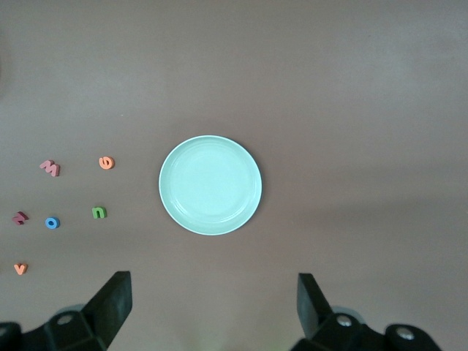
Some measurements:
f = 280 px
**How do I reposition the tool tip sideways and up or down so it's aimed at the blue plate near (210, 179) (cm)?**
3.6 centimetres left; 0.8 centimetres up

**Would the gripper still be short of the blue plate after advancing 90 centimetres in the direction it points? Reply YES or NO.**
NO

